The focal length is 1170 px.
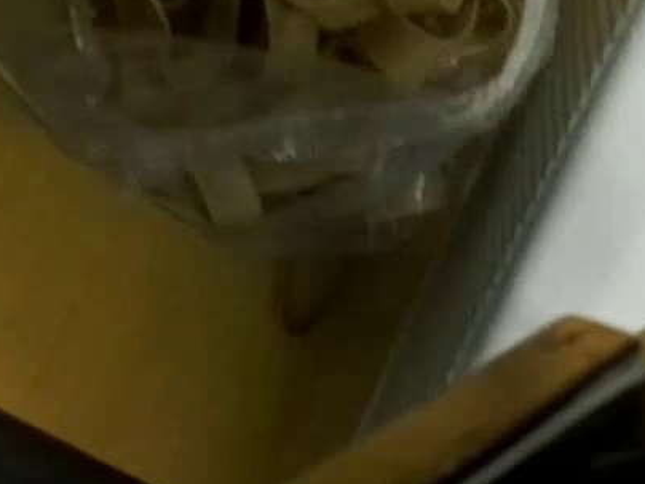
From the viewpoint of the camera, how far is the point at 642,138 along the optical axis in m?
0.25

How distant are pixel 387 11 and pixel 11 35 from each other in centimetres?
9.5

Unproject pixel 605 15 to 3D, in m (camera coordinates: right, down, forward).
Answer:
(0.067, -0.054, 0.272)

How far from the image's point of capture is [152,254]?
485mm

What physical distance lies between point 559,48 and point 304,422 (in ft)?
0.76

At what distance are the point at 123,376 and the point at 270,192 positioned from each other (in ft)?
0.72

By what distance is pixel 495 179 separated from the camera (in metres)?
0.34

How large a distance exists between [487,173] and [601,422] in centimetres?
25.3

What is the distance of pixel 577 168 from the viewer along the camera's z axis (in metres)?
0.26

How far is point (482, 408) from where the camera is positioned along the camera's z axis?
0.12 metres

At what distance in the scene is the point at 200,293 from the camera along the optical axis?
1.597 feet

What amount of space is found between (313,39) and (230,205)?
0.05 metres

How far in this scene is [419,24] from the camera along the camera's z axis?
0.882ft

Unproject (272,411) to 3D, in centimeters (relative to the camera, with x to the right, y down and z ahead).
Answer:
(-1.9, 6.9, 50.0)

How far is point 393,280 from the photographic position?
46.5 centimetres

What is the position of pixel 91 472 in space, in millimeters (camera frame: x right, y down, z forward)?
(-95, 98, 537)

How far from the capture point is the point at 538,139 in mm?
297

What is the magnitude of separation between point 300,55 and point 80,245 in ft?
0.78
